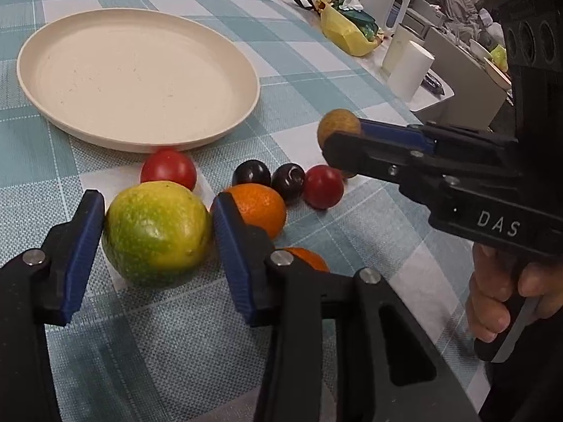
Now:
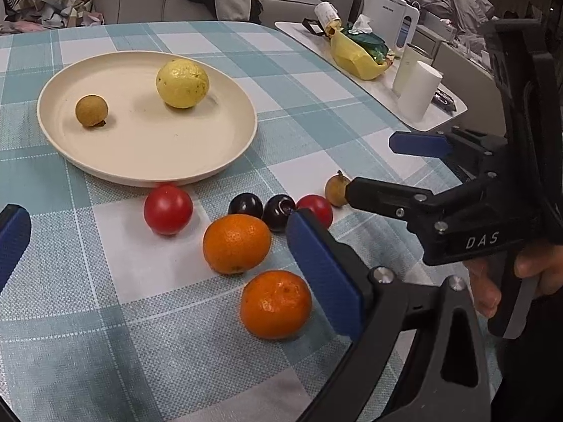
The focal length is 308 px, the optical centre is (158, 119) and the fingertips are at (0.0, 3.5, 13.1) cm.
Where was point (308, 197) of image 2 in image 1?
[317, 167]
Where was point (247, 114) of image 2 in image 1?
[249, 78]
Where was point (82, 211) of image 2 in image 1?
[67, 181]
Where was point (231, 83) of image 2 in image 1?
[229, 45]
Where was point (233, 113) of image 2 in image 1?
[232, 76]
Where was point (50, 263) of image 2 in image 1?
[32, 242]
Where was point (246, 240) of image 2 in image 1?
[263, 212]
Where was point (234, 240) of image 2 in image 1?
[250, 213]
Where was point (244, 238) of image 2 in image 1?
[260, 210]
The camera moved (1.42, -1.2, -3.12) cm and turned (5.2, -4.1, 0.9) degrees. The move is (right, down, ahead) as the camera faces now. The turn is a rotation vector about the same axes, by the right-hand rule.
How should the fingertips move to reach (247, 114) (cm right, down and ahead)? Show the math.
Match in image 1: (249, 78)
Lens distortion: small
Corrected for the turn = (249, 78) rotated by (-5.2, 4.1, -0.9) degrees = (272, 104)
Disparity in x = 272 - 247 = 25 px
Pixels from centre = 272 - 158 = 114 px
Depth = (focal length * move right - pixels from centre * move ahead) / disparity = (308 * 1.42 - 114 * (-3.12)) / 25 = (437.36 - (-355.68)) / 25 = 793.04 / 25 = 31.7 cm
Right of the camera ≈ 9.5 cm
Down from the camera ≈ -0.5 cm
Offset = (right, down, depth) - fingertips = (9.5, -0.5, 31.7) - (0.0, 3.5, 13.1) = (9.5, -4.0, 18.6) cm
Is that point where the fingertips would close? no
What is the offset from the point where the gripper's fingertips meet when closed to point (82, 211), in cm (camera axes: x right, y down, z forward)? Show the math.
Match in image 1: (67, 181)
Lens distortion: small
Corrected for the turn = (67, 181) rotated by (-5.2, 4.1, -0.9) degrees = (90, 211)
Disparity in x = 90 - 82 = 8 px, too small to triangulate
Depth ≈ 24.1 cm
Right of the camera ≈ -6.3 cm
Down from the camera ≈ 7.6 cm
Offset = (right, down, depth) - fingertips = (-6.3, 7.6, 24.1) - (0.0, 3.5, 13.1) = (-6.3, 4.1, 11.0) cm
Is that point where the fingertips would close? no
